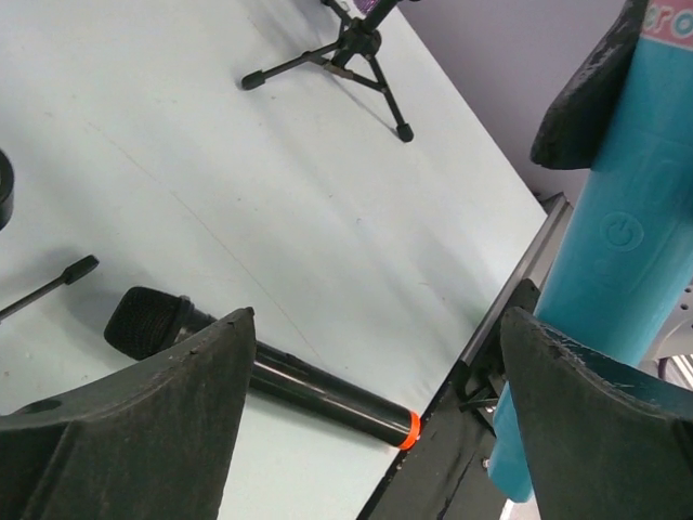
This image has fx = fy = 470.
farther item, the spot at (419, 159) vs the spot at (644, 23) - The spot at (419, 159)
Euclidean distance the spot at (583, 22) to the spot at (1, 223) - 644 mm
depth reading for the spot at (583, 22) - 560 mm
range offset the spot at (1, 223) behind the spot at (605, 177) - 38 mm
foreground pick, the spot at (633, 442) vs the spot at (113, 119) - The spot at (633, 442)
